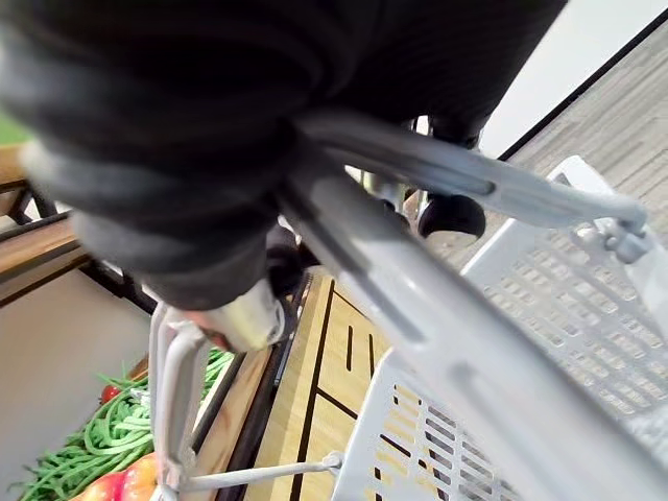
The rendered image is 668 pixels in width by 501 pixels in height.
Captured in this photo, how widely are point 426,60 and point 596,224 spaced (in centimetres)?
16.4

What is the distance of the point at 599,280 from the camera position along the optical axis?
0.218 m

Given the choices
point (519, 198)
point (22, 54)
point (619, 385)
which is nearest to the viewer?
point (22, 54)

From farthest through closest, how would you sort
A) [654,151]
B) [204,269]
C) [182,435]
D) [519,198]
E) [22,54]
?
[654,151], [182,435], [519,198], [204,269], [22,54]

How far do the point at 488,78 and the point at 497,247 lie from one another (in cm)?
20.2

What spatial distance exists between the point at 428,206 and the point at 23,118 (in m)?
0.092

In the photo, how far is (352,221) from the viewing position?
0.062 meters

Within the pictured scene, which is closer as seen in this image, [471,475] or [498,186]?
[498,186]

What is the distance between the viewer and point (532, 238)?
22.8 centimetres

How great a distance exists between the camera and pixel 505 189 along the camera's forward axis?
8.5 centimetres

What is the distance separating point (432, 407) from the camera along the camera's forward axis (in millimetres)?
300

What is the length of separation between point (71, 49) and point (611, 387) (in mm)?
344

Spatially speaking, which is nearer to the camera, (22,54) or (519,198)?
(22,54)

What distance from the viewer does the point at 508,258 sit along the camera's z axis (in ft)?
0.798

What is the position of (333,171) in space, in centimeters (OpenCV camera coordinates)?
(0.2, -1.9, 6.7)

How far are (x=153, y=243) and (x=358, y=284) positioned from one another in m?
0.039

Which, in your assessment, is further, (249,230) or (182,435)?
(182,435)

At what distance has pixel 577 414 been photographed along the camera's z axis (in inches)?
1.94

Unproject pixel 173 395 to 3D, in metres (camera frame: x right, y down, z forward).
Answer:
(-0.057, 0.050, 0.118)

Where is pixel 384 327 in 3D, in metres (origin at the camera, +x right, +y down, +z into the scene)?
(0.012, 0.013, 0.062)

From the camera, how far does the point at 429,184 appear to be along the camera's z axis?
8.0cm

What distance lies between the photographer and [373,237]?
6.1 centimetres

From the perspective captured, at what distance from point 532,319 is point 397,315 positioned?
9.89 inches
